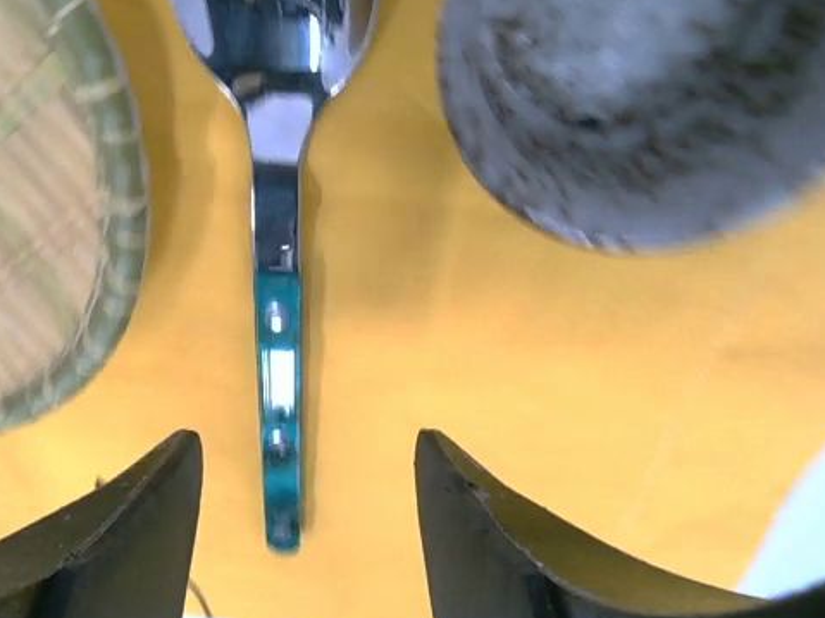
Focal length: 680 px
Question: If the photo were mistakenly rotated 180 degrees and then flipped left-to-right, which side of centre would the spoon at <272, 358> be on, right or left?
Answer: left

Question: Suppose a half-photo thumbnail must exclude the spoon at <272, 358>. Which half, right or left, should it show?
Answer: right

